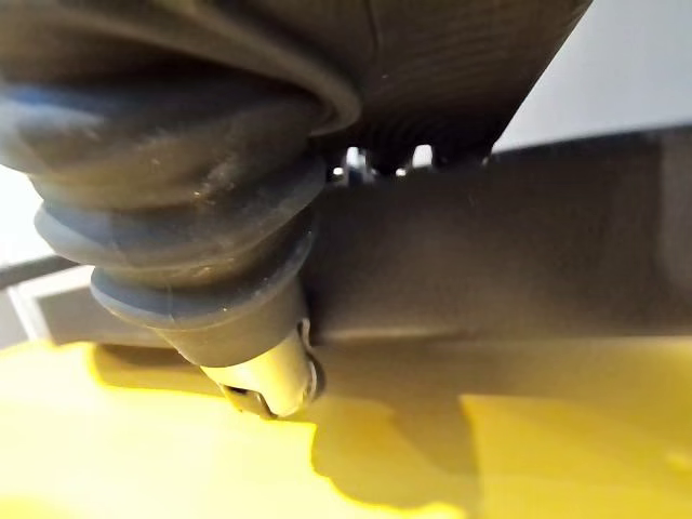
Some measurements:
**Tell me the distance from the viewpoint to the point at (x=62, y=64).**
It's roughly 3.7 cm from the lens.

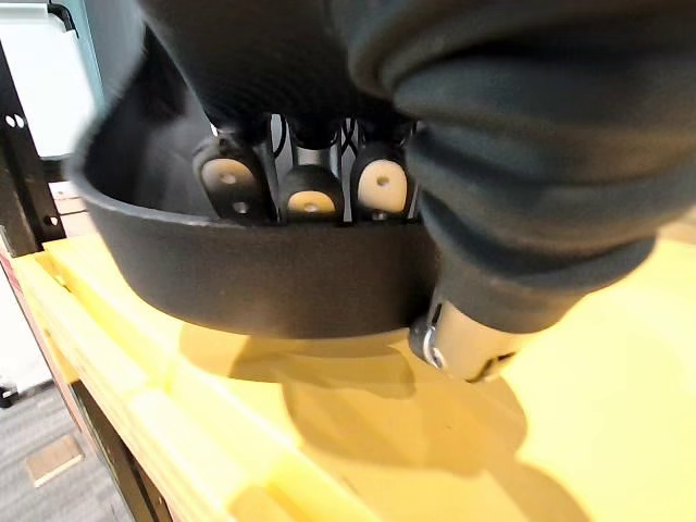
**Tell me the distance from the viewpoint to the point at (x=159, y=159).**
It's roughly 15.3 cm from the lens.

